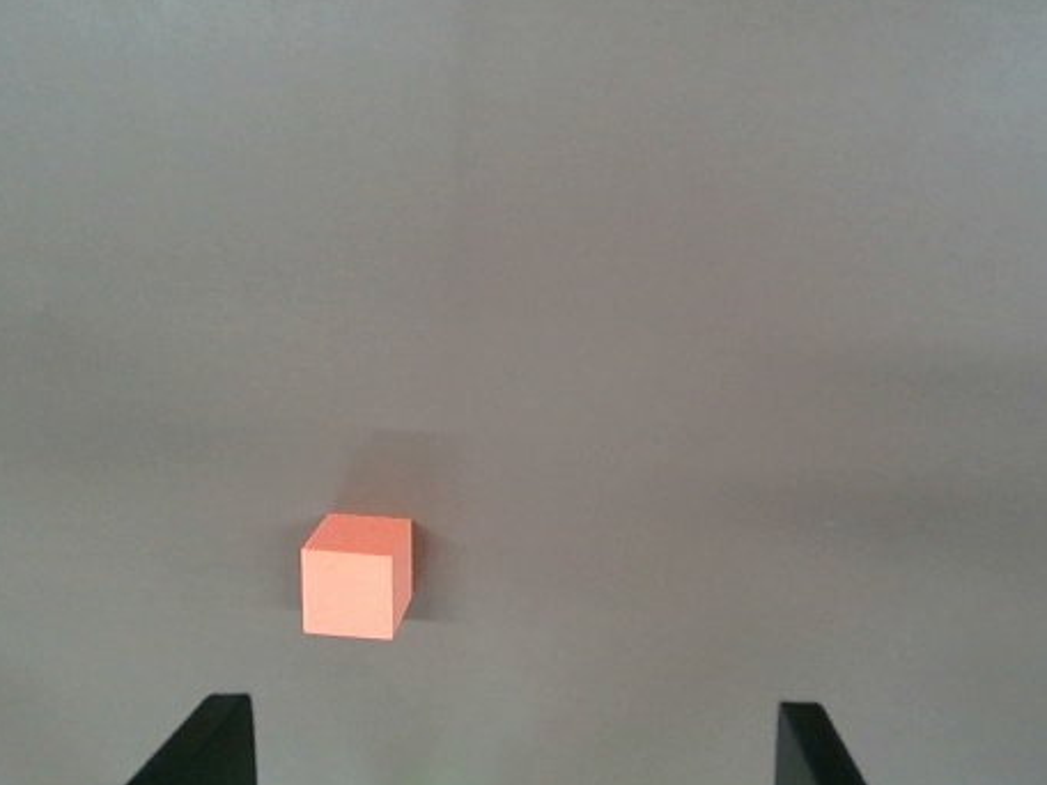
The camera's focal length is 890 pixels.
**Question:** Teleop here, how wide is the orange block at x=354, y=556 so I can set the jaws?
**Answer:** 7.2 centimetres

